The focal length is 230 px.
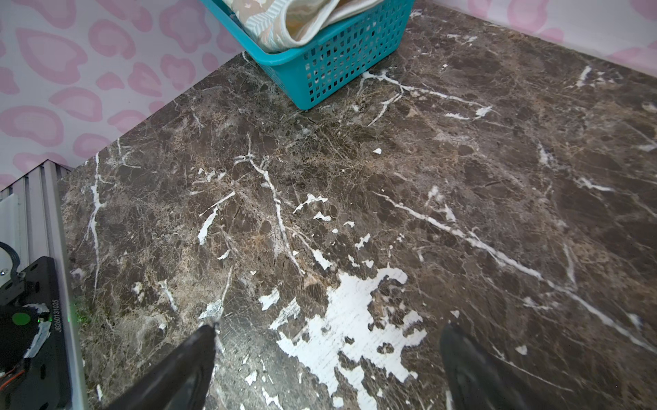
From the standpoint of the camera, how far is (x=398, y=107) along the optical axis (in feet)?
1.066

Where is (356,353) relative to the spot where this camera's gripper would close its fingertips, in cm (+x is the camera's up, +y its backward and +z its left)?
(-7.7, -11.7, -2.8)

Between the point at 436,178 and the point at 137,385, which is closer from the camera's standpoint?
the point at 137,385

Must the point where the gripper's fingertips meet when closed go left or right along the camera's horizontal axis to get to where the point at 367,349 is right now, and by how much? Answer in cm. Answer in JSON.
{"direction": "right", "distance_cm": 3.9}

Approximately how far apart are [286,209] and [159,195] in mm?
205

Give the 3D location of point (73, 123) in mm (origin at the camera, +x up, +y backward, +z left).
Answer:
(140, -426, 468)

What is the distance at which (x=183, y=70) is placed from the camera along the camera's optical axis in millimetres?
482

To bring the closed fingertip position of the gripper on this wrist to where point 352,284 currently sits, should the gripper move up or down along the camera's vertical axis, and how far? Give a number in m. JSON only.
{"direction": "down", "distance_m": 0.026}

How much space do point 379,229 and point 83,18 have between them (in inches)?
21.42

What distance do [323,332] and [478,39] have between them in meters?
0.445

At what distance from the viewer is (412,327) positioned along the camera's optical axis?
0.212m

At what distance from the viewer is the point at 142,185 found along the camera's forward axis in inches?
14.11

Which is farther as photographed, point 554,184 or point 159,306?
point 159,306

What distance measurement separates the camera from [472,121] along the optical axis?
0.293 metres

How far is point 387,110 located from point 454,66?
120 mm

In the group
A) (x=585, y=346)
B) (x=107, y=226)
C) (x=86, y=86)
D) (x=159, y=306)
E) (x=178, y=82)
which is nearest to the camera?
(x=585, y=346)

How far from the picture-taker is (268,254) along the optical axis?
0.269m

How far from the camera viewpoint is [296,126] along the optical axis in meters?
0.347

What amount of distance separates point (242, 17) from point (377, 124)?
218 millimetres

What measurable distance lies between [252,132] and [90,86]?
1.065 feet

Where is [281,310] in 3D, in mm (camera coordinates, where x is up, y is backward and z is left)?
(-103, -240, 47)

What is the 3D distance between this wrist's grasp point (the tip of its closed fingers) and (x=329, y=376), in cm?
14.8

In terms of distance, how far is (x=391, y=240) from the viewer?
0.249 meters

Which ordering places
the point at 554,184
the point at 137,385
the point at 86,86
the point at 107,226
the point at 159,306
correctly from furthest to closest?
the point at 86,86
the point at 107,226
the point at 159,306
the point at 554,184
the point at 137,385

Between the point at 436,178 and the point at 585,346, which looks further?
the point at 436,178

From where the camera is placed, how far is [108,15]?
0.376 m

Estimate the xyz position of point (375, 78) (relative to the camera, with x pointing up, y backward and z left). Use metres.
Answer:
(0.183, -0.358, -0.077)
